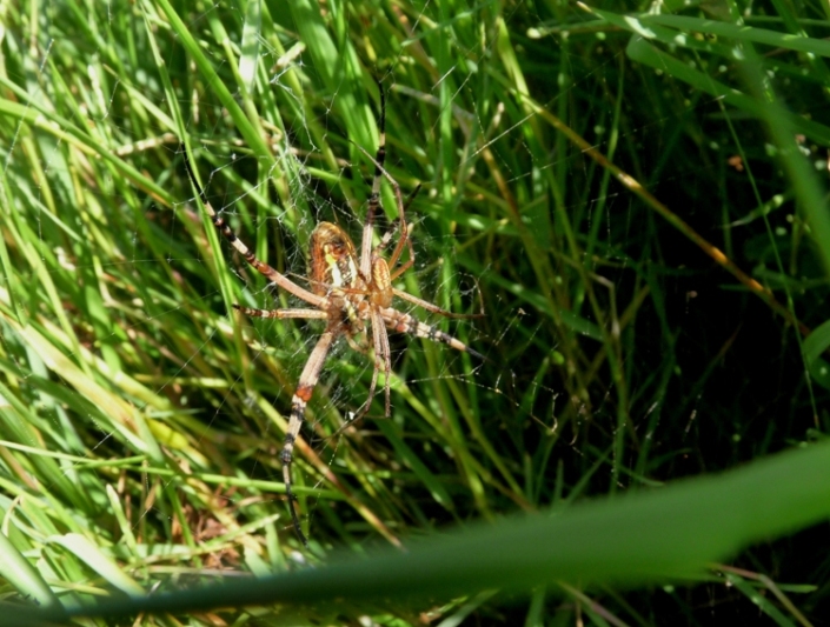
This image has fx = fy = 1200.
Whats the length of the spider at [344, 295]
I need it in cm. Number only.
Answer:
6.0
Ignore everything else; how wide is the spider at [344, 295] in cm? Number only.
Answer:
3.1
